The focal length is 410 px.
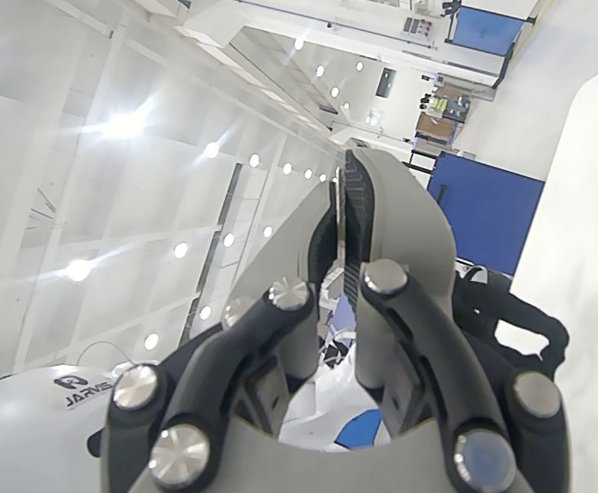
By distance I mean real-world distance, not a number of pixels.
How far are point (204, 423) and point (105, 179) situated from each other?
13.141 ft

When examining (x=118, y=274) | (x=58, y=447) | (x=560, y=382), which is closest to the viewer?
(x=58, y=447)

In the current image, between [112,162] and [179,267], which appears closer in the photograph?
[112,162]

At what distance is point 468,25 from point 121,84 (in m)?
3.480

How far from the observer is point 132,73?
11.103 ft

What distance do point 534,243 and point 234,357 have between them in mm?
844

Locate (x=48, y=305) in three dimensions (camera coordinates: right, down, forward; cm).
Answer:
(-220.1, 50.3, 365.4)

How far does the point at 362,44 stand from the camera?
12.431 feet

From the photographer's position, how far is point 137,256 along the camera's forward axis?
4.386m

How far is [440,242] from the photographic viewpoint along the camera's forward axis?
0.332 ft

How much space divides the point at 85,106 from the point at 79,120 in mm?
122

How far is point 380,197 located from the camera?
106mm

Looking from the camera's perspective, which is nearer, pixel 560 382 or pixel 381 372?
pixel 381 372

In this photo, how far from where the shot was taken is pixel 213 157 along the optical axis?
191.42 inches

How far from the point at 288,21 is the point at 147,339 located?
12.800 ft

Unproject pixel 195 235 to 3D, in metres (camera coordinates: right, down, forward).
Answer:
(-1.320, -0.158, 5.136)

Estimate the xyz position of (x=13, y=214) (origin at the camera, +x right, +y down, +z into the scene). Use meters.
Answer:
(-2.131, -0.236, 2.991)

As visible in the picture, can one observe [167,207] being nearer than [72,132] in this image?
No

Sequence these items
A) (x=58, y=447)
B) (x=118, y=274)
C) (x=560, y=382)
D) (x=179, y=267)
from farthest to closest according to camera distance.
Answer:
(x=179, y=267) > (x=118, y=274) > (x=560, y=382) > (x=58, y=447)

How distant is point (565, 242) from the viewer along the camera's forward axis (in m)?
0.655

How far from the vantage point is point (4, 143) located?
274.8cm

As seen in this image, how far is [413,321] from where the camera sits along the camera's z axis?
0.083 metres

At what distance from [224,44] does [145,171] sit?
4.776ft
